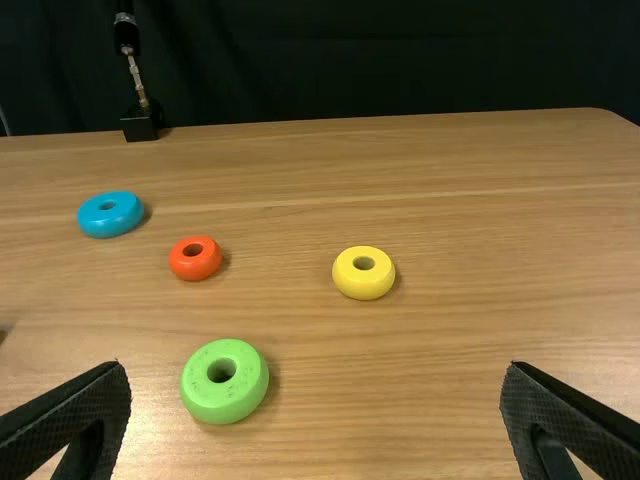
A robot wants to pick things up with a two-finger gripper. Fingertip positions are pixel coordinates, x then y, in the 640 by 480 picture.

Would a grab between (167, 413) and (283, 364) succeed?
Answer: Yes

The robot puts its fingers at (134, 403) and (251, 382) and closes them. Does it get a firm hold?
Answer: No

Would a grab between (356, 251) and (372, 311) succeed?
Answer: Yes

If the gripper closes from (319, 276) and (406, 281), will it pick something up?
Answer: Yes

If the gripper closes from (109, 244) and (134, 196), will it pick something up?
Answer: Yes

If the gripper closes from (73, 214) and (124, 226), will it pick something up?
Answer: No

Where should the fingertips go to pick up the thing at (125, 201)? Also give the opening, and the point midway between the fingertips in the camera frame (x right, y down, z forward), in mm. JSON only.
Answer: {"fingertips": [[70, 234], [154, 206]], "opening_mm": 82, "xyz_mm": [-203, -23, 393]}

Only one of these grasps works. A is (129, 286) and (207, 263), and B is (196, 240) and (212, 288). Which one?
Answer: B

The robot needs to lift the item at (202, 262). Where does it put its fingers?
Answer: [[159, 275], [234, 253]]

